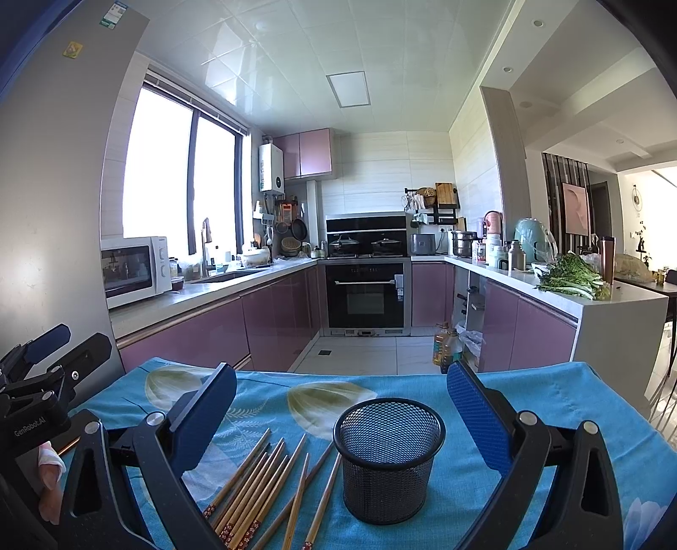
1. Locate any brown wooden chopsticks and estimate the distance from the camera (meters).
(262, 490), 0.20 m
